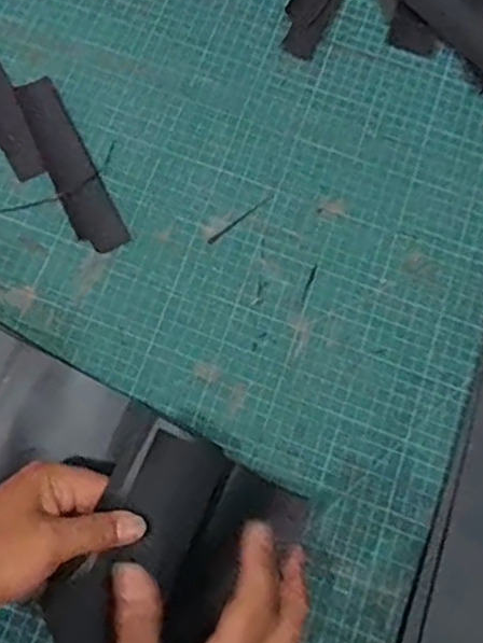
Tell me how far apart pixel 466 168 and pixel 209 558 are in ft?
1.198

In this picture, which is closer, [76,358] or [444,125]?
[76,358]

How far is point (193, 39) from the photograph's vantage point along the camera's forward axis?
578 millimetres

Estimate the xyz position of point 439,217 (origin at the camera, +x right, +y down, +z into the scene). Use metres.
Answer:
(0.158, -0.086, 0.566)

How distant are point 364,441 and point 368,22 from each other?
0.357m

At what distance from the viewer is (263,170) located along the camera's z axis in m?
0.560

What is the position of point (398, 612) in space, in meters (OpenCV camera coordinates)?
(0.104, 0.194, 0.505)

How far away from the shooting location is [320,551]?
50.9cm

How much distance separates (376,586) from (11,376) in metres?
0.295

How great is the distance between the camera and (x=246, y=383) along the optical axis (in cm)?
52.6

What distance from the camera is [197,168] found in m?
0.555

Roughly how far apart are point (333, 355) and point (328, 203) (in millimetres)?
124

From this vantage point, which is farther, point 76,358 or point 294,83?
point 294,83

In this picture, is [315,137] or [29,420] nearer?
[29,420]

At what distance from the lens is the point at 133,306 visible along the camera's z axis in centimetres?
52.6

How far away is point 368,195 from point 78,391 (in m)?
0.278

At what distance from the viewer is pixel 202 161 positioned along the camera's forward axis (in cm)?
55.6

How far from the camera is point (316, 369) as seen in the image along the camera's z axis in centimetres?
53.2

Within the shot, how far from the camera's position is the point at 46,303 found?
1.698ft

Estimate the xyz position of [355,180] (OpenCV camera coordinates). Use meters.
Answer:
(0.093, -0.117, 0.567)

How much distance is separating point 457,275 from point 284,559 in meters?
0.257
